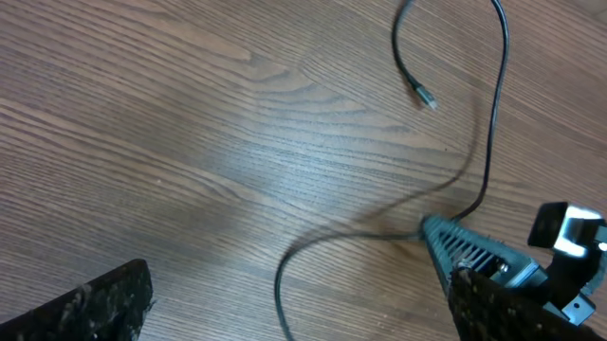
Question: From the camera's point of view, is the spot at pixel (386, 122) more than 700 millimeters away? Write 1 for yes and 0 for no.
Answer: 0

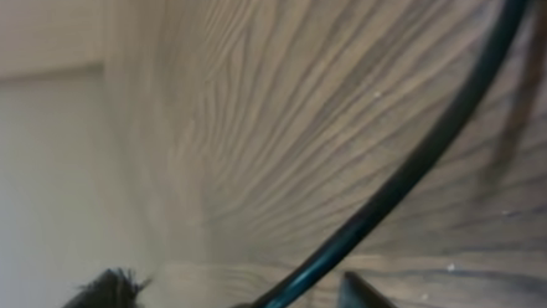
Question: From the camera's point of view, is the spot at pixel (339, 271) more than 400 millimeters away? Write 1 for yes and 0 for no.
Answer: 0

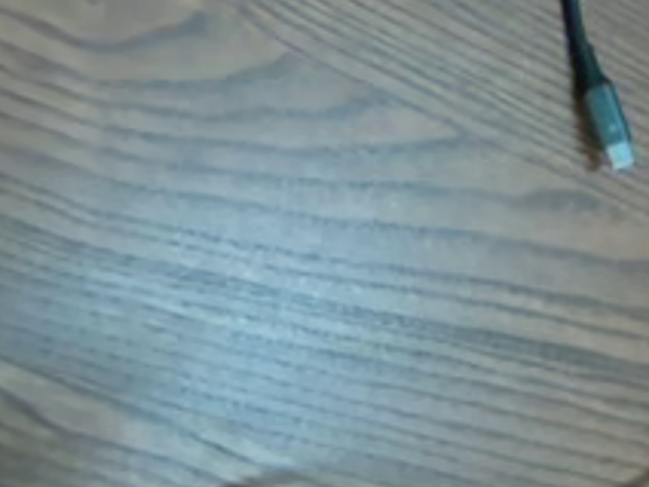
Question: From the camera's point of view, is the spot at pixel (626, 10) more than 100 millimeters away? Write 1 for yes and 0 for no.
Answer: 1

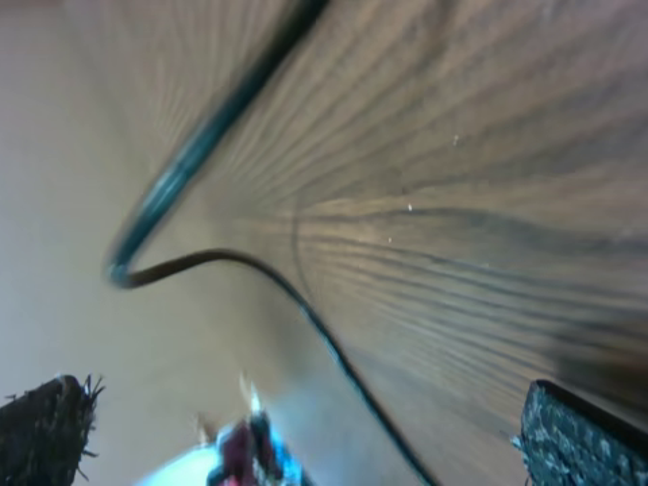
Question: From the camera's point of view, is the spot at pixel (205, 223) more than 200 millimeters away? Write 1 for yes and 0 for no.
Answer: 1

